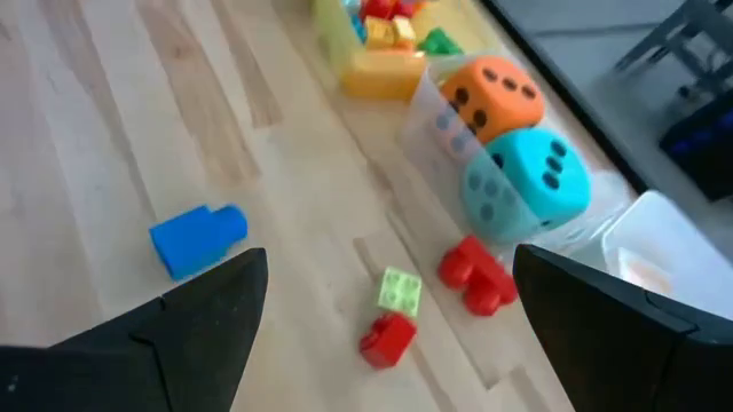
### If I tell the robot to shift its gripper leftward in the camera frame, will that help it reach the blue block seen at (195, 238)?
Yes

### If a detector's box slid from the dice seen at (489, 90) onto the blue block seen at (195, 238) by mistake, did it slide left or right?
Left

